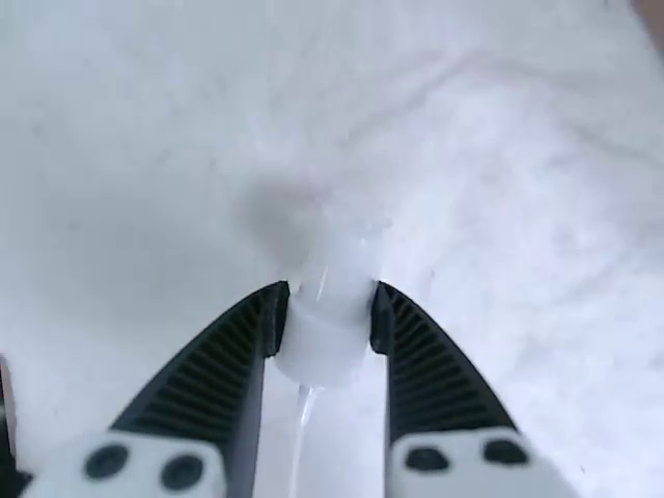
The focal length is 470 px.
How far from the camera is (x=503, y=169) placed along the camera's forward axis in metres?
0.134

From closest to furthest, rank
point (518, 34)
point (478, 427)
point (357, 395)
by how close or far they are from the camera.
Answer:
1. point (478, 427)
2. point (518, 34)
3. point (357, 395)

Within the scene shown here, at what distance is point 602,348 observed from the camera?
15.8 centimetres

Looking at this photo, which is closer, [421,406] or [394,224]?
[421,406]

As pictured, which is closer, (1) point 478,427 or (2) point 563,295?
(1) point 478,427

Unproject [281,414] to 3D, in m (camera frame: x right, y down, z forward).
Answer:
(-0.022, 0.062, 0.177)

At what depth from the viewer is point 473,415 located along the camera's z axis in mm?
89

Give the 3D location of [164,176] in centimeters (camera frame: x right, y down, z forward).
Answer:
(-5.2, -2.2, 14.0)

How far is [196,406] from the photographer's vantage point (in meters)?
0.090

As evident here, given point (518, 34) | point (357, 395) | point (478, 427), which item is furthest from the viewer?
point (357, 395)

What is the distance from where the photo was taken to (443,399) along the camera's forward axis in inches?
3.64

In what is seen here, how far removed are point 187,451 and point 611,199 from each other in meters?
0.130

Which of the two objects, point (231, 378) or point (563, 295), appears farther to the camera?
point (563, 295)

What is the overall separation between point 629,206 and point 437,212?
0.184 feet

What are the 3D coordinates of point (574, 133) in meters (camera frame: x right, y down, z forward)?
(0.065, -0.032, 0.130)

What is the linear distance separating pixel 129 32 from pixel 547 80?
11.2 centimetres

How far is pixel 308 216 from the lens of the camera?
14.3 centimetres

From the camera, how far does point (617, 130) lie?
0.130 metres

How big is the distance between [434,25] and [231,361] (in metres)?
0.097

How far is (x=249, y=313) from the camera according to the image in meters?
0.120

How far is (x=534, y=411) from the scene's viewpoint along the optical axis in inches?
6.59

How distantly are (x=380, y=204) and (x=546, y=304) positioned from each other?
0.063m

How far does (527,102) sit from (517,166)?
0.057 ft
